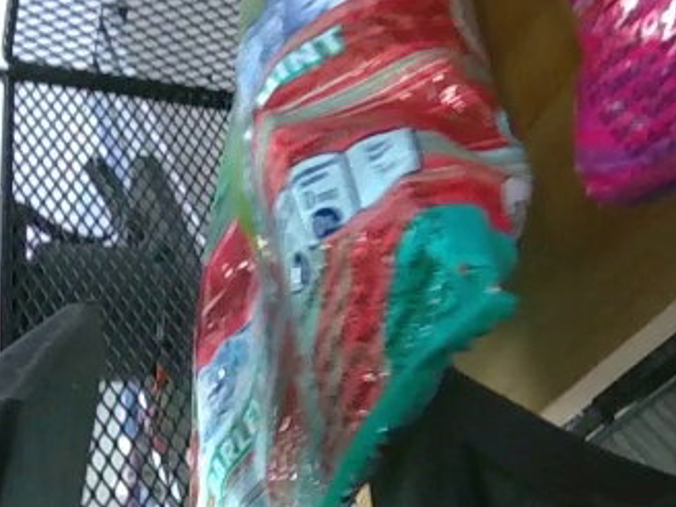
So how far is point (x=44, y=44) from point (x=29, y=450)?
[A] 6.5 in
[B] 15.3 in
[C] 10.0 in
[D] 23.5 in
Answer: A
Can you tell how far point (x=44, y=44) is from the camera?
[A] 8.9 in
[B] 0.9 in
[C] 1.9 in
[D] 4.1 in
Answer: A
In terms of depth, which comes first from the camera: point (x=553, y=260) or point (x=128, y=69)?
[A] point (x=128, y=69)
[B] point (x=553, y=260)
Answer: B
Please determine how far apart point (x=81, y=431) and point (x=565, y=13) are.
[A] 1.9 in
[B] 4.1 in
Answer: B
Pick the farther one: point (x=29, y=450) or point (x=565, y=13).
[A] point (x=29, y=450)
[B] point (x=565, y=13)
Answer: B
